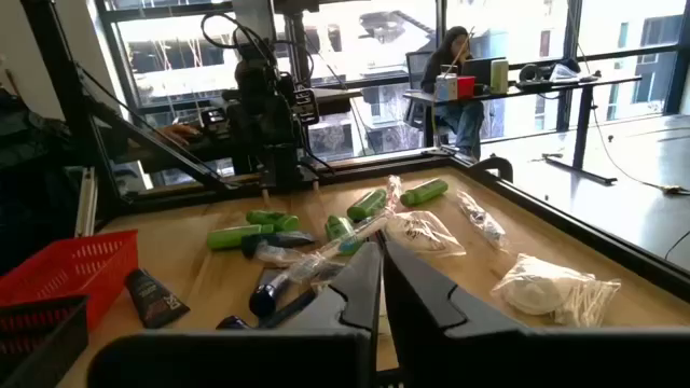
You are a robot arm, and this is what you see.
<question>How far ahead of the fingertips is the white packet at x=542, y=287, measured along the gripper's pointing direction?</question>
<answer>19 centimetres</answer>
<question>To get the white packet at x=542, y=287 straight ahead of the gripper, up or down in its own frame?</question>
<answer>down</answer>
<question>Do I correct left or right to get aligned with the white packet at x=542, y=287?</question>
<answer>right</answer>
